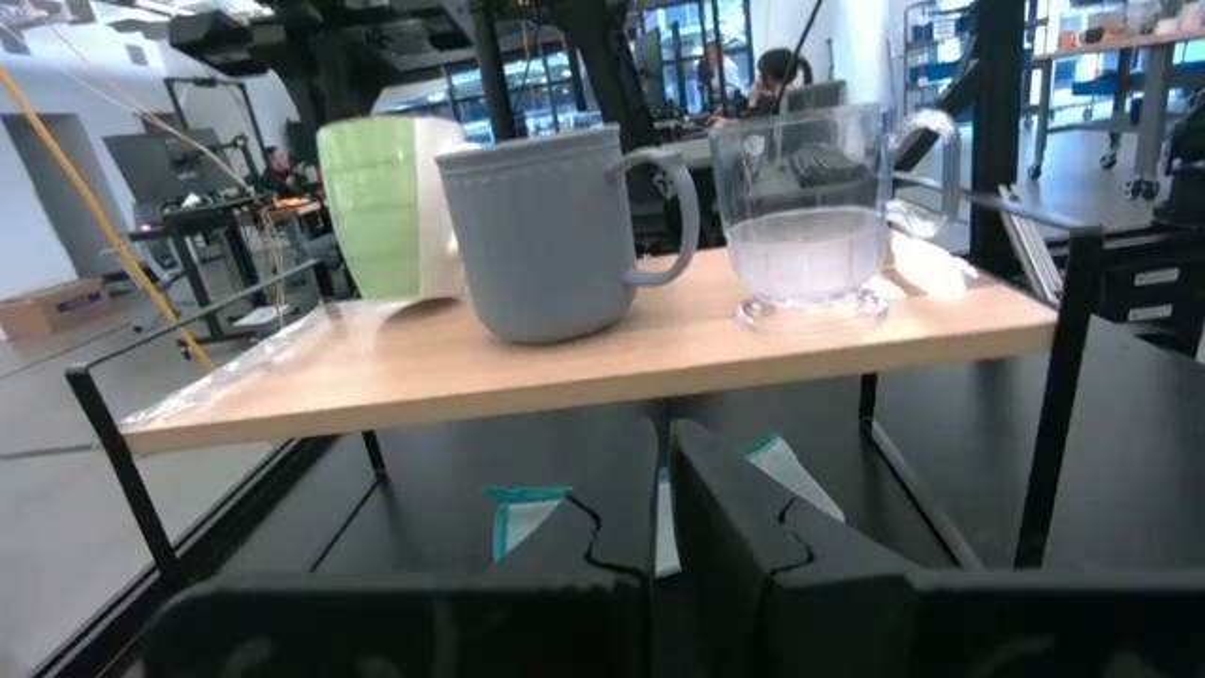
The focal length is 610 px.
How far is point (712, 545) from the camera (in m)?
0.078
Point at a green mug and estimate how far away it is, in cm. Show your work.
Position in the image: (379, 209)
Endpoints: (395, 115), (395, 298)
Span in the image = 298 - 115 = 183 px
True span ~ 10.1 cm
Distance from the camera = focal length * true span / span in the image = 610 * 10.1 / 183 = 33.7 cm
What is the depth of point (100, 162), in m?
3.995
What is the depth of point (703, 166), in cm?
59.1
